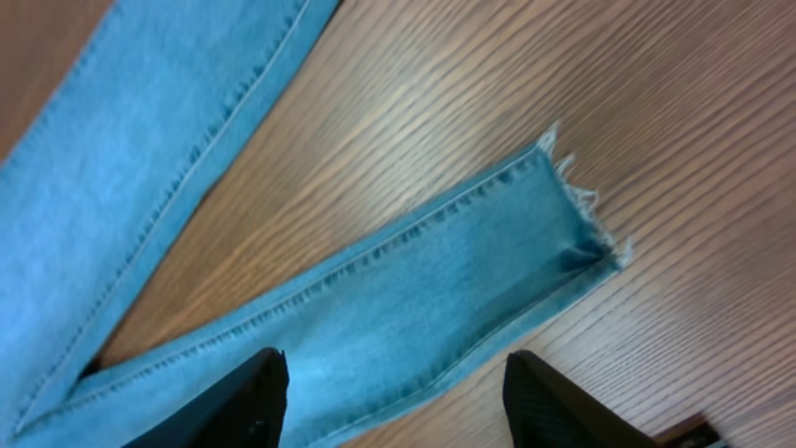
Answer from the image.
### I need to know whether the denim @ (396,316) is less than 10 cm from the hand's fingertips. Reply YES or NO.
NO

